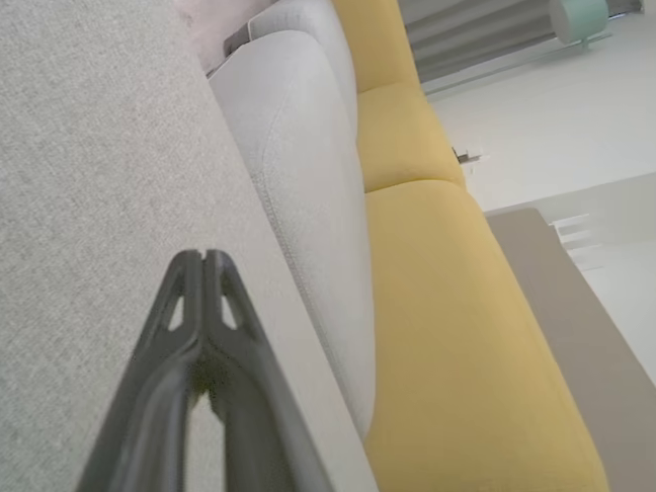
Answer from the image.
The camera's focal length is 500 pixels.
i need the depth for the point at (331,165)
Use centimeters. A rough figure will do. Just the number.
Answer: 98
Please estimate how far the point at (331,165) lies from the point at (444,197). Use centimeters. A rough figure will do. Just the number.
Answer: 76
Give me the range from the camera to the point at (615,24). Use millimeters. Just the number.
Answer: 3501
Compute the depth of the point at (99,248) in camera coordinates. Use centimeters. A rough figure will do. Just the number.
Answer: 19
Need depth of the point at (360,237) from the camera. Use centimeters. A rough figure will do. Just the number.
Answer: 117
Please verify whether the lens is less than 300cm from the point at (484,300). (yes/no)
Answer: yes
